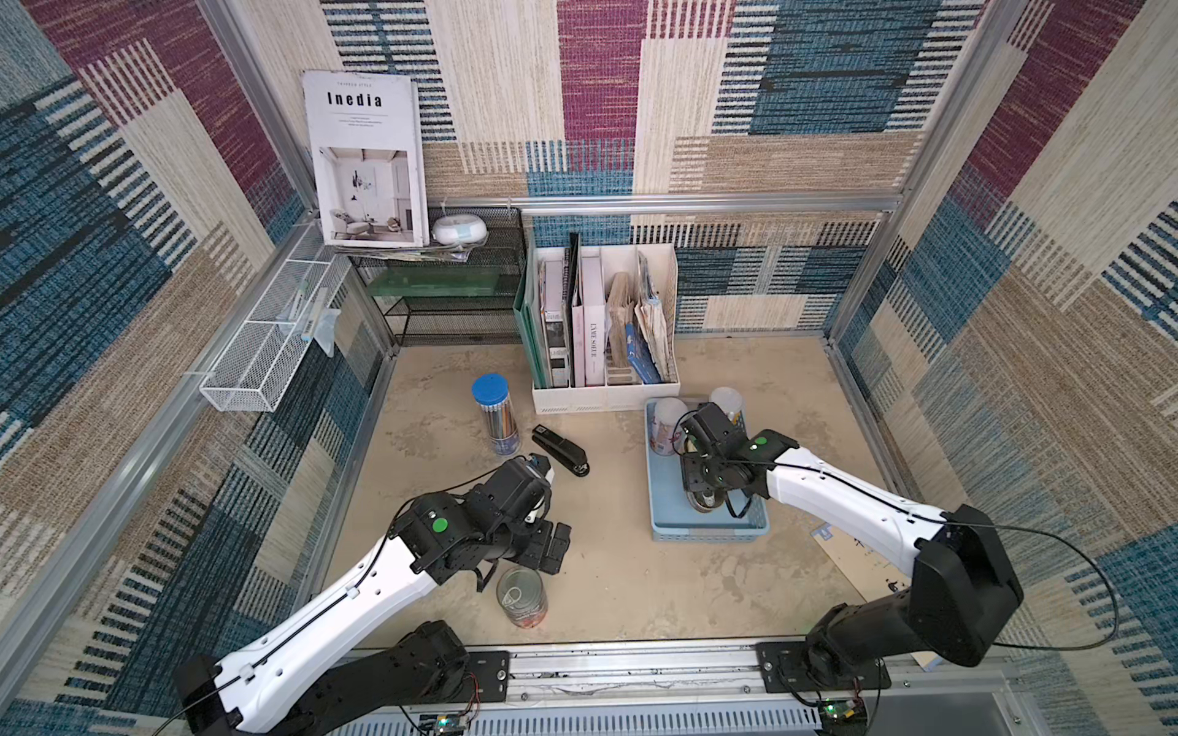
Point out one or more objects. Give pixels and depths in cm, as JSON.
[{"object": "silver round pull-tab can", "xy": [520, 591], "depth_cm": 73.5}, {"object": "Inedia magazine", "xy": [372, 188], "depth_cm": 79.8}, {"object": "white round device", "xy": [462, 228], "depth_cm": 87.1}, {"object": "pink book", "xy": [590, 352], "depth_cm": 101.3}, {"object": "green folder", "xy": [528, 303], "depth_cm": 84.7}, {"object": "white file organizer box", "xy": [607, 320], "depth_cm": 95.7}]
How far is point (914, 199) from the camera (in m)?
0.945
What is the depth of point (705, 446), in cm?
68.6
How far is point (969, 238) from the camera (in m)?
0.815
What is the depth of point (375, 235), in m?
0.827
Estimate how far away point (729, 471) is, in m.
0.623
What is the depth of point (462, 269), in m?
1.101
